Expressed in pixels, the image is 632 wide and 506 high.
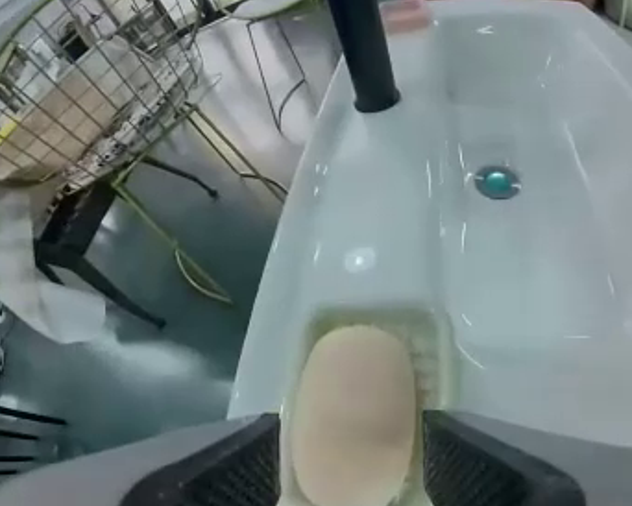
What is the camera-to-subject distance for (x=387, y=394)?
12.2 cm

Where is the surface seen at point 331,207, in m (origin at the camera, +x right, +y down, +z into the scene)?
(0.011, -0.034, 0.206)

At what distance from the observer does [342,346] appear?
142 mm

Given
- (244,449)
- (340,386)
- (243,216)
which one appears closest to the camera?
(244,449)

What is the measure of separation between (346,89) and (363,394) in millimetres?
296

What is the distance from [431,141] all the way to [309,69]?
1.50 meters

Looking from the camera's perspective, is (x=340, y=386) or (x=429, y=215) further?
(x=429, y=215)

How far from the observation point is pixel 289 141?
1.09 metres

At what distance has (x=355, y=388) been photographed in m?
0.13

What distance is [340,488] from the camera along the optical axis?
0.344ft

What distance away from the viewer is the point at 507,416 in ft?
0.63

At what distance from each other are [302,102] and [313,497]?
1.38 m

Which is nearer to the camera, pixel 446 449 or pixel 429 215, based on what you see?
pixel 446 449

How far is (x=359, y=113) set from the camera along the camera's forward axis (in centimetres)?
25.8

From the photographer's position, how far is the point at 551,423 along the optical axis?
171mm

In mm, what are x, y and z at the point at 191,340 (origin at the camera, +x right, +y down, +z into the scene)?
(-389, 265, 801)

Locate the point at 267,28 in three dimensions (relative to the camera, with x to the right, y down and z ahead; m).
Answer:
(-0.475, -2.032, 2.167)

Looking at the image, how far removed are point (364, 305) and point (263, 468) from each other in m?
0.10

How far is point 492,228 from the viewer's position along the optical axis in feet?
0.93

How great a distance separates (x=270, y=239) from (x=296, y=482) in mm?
797

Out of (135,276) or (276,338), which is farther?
(135,276)

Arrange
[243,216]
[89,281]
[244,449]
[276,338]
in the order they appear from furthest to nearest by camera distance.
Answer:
[243,216]
[89,281]
[276,338]
[244,449]

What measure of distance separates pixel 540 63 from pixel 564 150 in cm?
16.9
